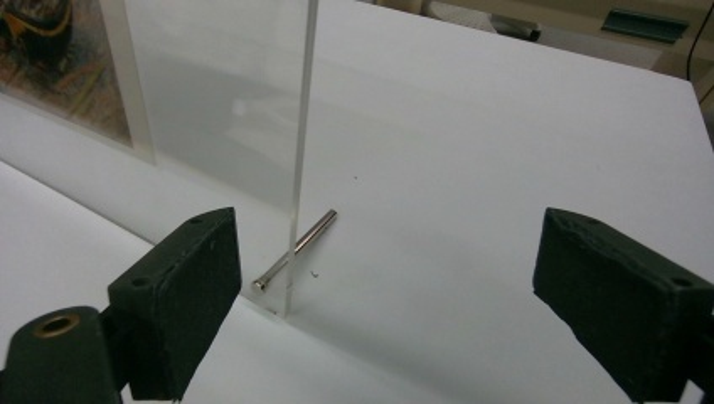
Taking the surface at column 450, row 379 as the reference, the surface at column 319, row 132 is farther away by 0.118 m.
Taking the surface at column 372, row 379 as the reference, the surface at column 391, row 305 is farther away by 0.024 m.
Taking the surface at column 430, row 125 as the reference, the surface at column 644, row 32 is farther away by 0.841 m.
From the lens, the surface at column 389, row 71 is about 0.346 m away.
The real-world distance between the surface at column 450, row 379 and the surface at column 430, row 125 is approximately 0.190 m.
